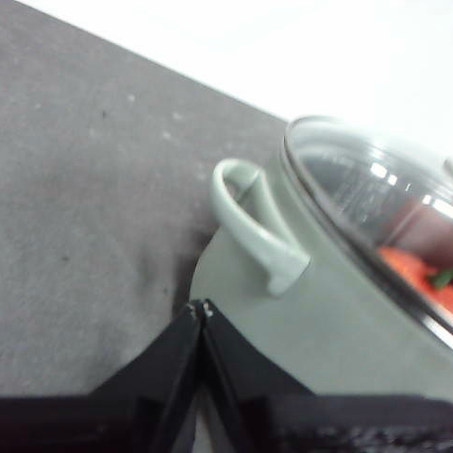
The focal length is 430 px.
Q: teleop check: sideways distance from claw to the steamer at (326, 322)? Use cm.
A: 5.1 cm to the right.
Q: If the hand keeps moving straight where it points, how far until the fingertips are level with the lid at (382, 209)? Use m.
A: 0.201 m.
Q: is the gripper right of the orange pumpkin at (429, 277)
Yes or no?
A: No.
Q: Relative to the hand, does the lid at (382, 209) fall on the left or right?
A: Right.
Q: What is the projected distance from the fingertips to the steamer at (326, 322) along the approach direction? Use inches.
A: 1.4 in.
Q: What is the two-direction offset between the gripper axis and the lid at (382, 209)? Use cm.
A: 14.0 cm to the right, 3.1 cm down.
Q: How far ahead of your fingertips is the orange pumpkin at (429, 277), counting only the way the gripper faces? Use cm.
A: 14.6 cm.
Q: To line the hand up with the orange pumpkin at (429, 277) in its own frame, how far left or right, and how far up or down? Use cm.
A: 15.5 cm to the right, 6.3 cm down.
